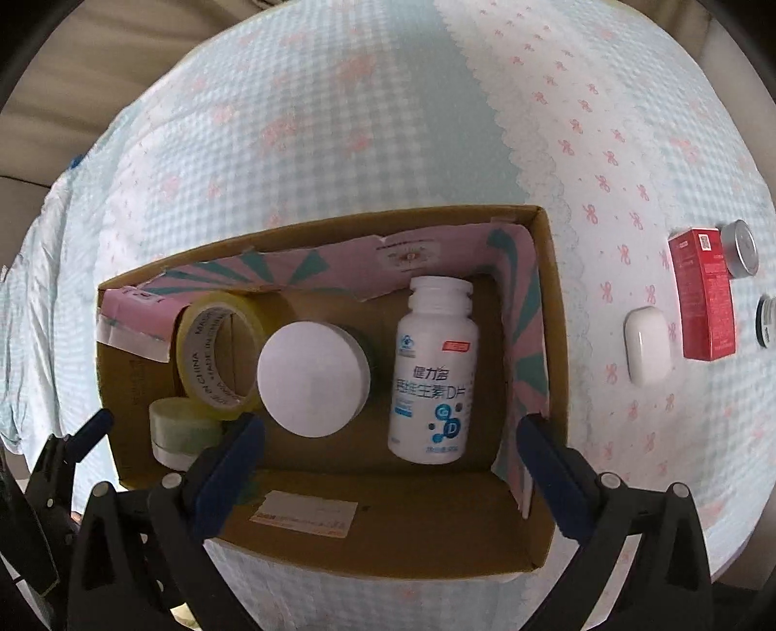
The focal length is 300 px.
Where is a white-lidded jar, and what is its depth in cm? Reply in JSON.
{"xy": [437, 338], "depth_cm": 14.8}
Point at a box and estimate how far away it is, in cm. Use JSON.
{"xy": [408, 531], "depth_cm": 13.6}
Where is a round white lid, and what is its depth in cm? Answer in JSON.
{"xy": [314, 377], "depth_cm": 15.6}
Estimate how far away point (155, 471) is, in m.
0.183
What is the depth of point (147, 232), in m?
0.266
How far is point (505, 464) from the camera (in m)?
0.158
